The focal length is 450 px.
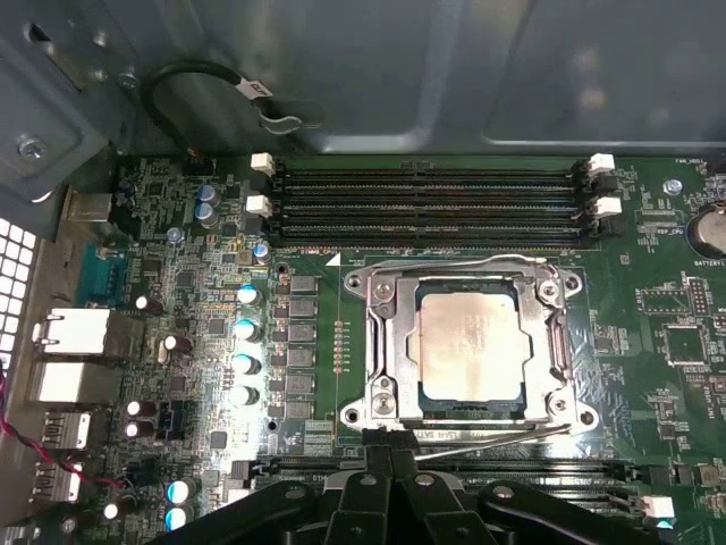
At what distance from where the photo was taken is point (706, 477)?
174 mm

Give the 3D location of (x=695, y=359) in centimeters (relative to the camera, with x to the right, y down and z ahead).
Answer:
(14.1, 3.4, 18.8)

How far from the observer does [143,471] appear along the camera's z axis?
0.171 metres

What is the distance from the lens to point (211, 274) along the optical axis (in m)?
0.202

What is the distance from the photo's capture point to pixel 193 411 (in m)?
0.186

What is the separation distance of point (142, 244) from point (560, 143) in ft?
0.656

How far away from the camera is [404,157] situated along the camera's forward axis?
0.215 metres

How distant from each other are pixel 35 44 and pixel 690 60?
0.214 meters

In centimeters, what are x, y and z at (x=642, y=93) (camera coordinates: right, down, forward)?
(11.0, -7.2, 17.4)

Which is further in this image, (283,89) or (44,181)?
(283,89)

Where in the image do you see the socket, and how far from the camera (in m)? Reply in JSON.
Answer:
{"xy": [385, 376], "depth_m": 0.184}

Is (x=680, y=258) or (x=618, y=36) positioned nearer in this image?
(x=618, y=36)

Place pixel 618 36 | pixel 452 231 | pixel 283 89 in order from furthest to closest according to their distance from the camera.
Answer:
pixel 452 231
pixel 283 89
pixel 618 36

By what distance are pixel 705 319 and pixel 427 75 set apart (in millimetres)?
157

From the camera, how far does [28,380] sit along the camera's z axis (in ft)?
0.528

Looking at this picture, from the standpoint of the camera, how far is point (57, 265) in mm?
176

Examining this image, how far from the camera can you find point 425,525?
0.295 feet

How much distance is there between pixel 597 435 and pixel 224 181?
199 mm
